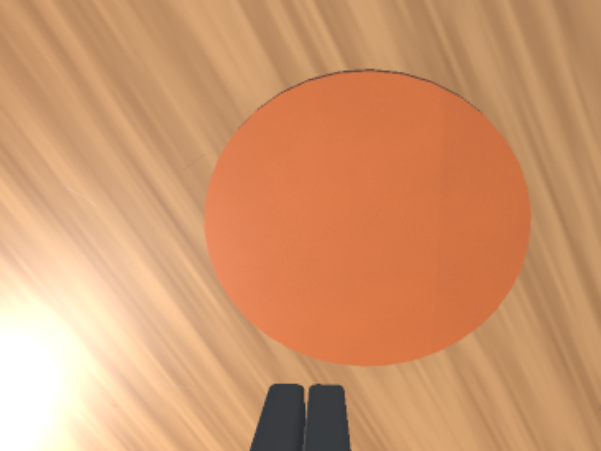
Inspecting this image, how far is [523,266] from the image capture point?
0.563ft

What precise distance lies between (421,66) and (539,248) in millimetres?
71

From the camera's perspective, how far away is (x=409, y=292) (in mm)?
176

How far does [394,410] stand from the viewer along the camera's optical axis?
203 mm

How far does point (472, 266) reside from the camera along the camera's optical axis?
0.554ft

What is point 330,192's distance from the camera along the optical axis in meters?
0.16

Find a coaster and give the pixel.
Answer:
(367, 218)

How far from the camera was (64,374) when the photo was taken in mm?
211

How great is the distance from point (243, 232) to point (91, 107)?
59 mm

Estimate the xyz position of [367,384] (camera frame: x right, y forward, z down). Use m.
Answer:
(0.025, 0.199, 0.059)

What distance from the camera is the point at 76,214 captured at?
18.1cm

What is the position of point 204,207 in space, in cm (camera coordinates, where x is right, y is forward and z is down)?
(-3.0, 17.0, -0.6)

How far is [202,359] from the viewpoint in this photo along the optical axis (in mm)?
201
